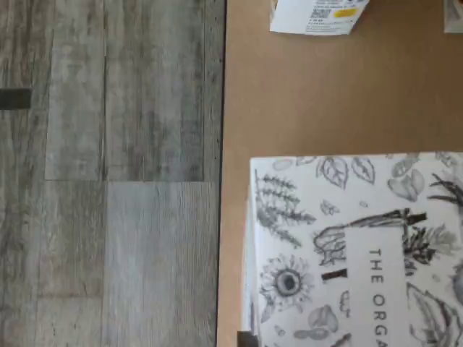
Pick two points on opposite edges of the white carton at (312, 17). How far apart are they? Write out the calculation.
Physical size ~ 5.8 cm
Edge pixels: (270, 17), (358, 17)
Size in pixels = 358 - 270 = 88 px
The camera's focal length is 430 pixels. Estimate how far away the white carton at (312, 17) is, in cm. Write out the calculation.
Distance = focal length * physical size / size in pixels = 430 * 5.8 / 88 = 28.3 cm
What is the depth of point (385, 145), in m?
0.311
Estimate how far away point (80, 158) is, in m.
0.378
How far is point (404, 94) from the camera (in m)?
0.315
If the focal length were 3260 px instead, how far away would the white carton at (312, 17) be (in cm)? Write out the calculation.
Distance = focal length * physical size / size in pixels = 3260 * 5.8 / 88 = 214.9 cm
